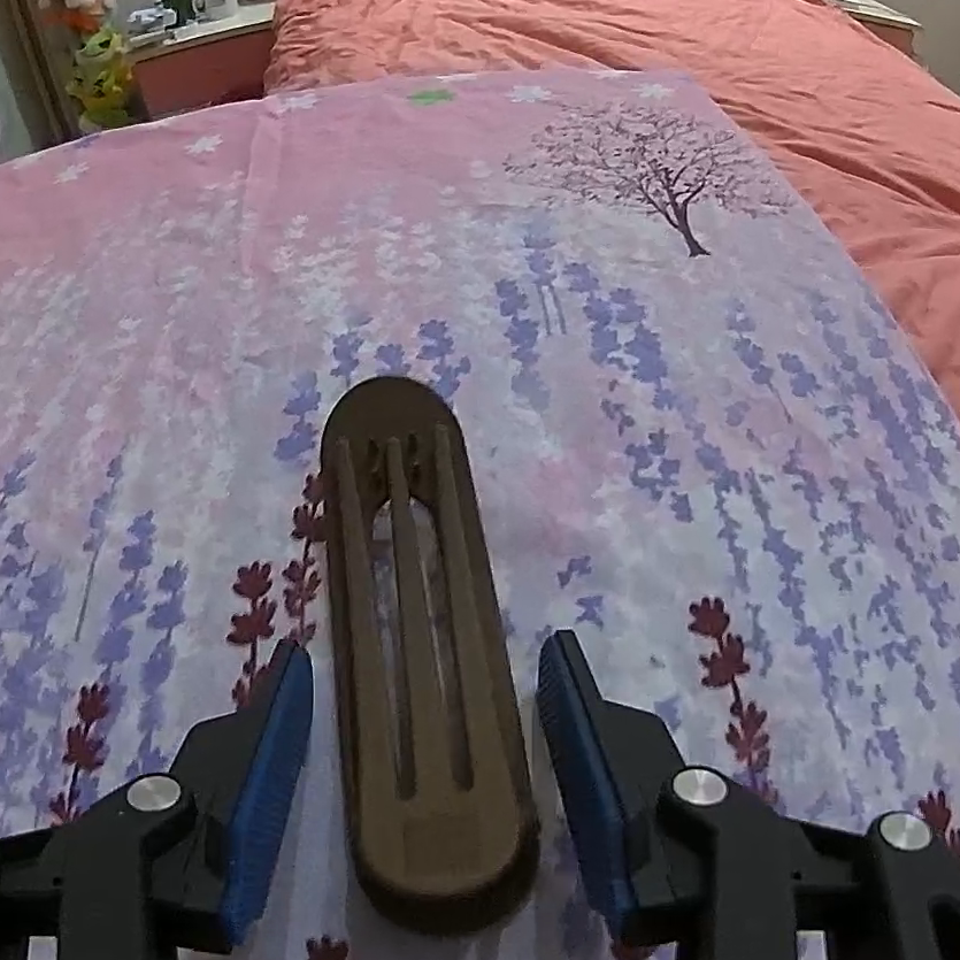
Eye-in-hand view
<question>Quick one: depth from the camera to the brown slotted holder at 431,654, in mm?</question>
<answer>Approx. 120 mm</answer>
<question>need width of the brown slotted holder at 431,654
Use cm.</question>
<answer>Approx. 3.1 cm</answer>
